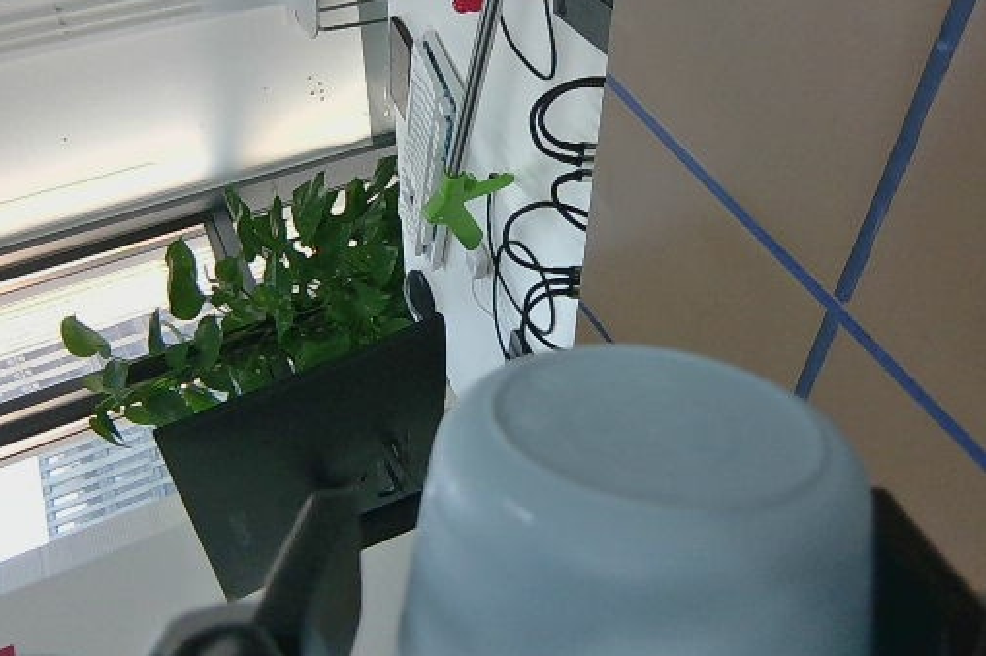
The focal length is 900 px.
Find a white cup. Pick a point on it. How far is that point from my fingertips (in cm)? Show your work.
Where the fingertips would meet: at (592, 521), depth ≈ 16.0 cm
White cup: at (631, 501), depth ≈ 13.9 cm
Ahead = object depth − fingertip depth = 13.9 − 16.0 = -2.1 cm
Right of the fingertips ≈ 0.4 cm
Down from the fingertips ≈ -1.1 cm
Distance = √(ahead² + right² + down²) = √((-2.1)² + 0.4² + (-1.1)²) = 2.4 cm
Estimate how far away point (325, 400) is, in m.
0.979
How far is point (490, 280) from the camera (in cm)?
124.5
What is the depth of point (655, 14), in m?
0.560
